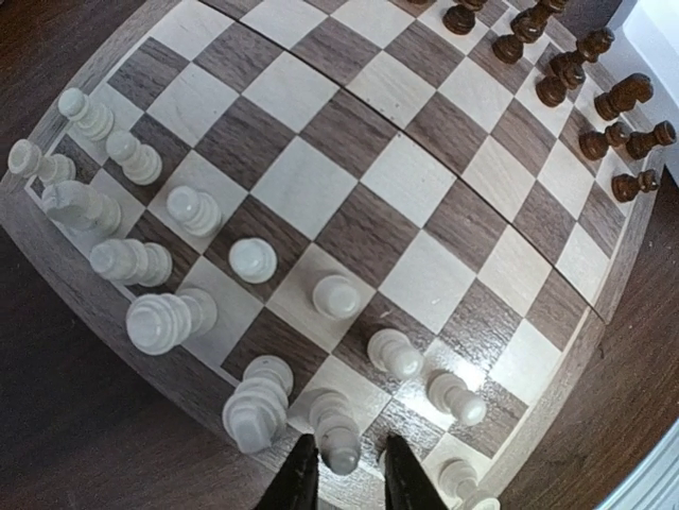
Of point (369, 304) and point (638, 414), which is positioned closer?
point (369, 304)

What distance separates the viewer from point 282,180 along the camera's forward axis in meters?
0.13

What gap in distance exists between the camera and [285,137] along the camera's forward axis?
0.13 metres

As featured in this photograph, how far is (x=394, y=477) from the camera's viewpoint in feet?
0.24

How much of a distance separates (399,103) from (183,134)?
0.09 metres

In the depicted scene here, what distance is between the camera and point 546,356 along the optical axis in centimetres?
14.4

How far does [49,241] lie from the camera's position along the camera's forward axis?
0.384 ft

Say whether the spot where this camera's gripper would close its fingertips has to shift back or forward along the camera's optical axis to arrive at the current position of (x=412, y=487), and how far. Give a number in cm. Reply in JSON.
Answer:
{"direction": "back", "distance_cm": 2.8}

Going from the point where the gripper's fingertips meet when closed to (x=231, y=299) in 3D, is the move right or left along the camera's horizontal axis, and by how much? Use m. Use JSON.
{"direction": "left", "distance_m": 0.045}

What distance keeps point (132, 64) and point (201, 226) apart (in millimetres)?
91

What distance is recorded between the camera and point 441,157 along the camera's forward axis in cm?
14.1

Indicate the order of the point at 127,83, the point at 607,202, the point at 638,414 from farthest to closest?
the point at 638,414
the point at 607,202
the point at 127,83

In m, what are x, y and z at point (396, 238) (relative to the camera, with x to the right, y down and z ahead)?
(0.018, -0.010, 0.137)

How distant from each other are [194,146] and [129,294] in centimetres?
6.4

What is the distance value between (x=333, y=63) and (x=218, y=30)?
0.06 meters

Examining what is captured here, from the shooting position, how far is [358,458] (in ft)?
0.30

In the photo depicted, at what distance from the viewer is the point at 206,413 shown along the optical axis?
0.407 feet

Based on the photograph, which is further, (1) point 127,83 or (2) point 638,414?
(2) point 638,414

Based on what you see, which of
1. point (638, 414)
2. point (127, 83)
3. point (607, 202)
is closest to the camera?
point (127, 83)

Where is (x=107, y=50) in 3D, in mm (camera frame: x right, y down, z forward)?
(-116, -103, 122)

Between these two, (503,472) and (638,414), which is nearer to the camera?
(503,472)

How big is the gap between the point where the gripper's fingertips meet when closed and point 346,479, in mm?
52

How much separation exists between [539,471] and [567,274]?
4.78 inches

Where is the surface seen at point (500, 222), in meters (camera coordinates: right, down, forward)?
(0.065, -0.018, 0.143)

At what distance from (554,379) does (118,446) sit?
0.713ft

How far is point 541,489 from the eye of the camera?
6.66 inches

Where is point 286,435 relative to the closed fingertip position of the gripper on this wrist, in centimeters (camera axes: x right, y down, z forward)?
(-2.6, 1.3, 3.5)
